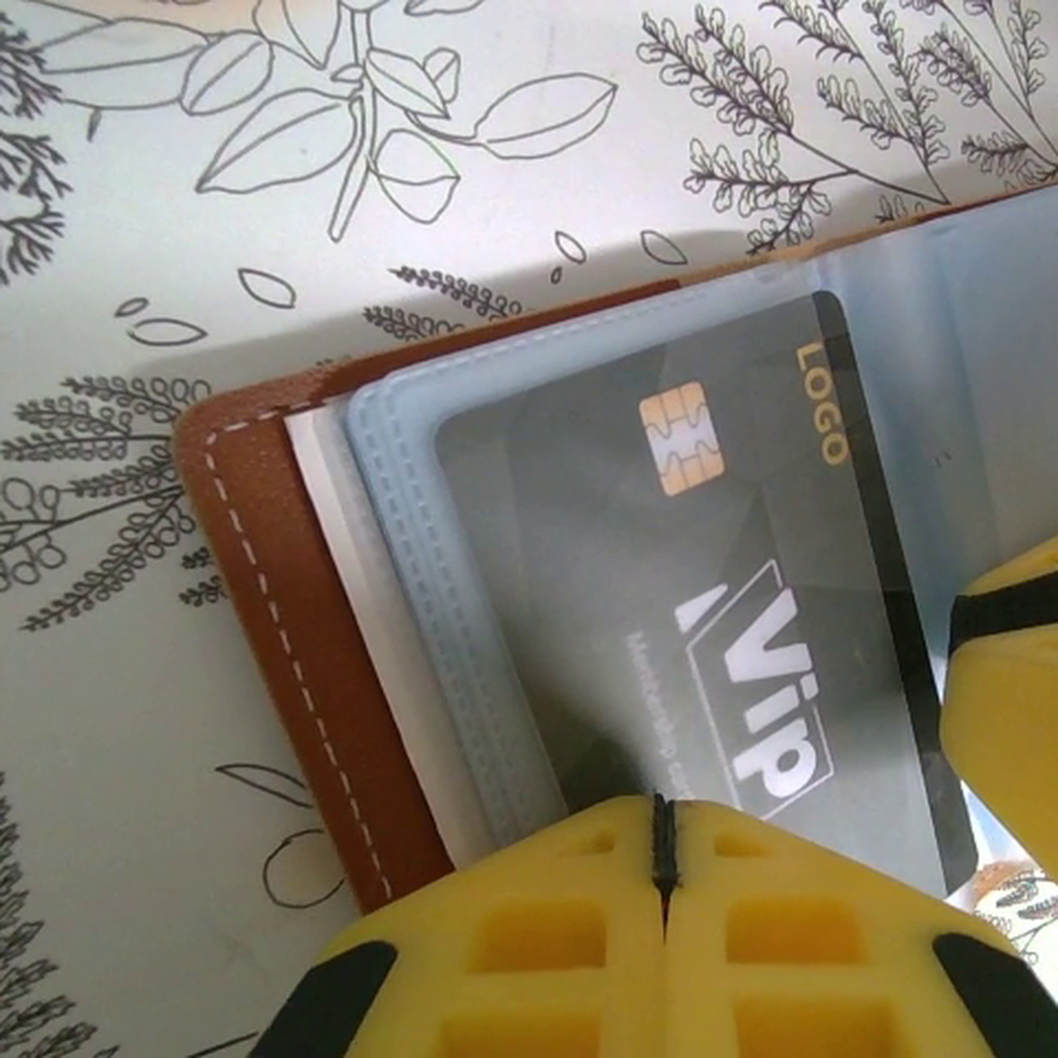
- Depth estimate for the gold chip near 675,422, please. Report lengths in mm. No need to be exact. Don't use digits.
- ninety-six millimetres
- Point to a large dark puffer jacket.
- no large dark puffer jacket in this image
